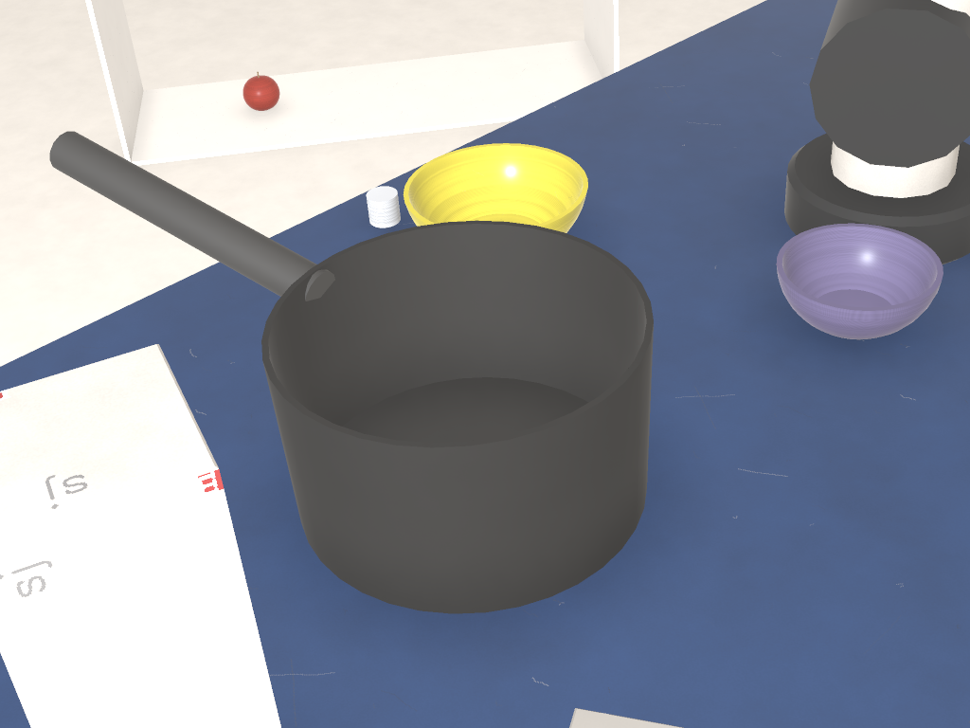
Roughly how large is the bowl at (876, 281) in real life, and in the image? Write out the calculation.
Actual size ≈ 8.2 cm
Edges: (779, 281), (941, 281)
Size in the image = 941 − 779 = 162 px
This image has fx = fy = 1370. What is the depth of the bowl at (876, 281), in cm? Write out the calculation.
Distance = focal length × actual size ÷ size in the image = 1370 × 8.2 ÷ 162 = 69.3 cm
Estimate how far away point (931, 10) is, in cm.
69.0
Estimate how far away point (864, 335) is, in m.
0.70
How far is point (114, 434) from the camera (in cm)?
38.3
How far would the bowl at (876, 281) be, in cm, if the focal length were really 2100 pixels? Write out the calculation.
Distance = focal length × actual size ÷ size in the image = 2100 × 8.2 ÷ 162 = 106.3 cm
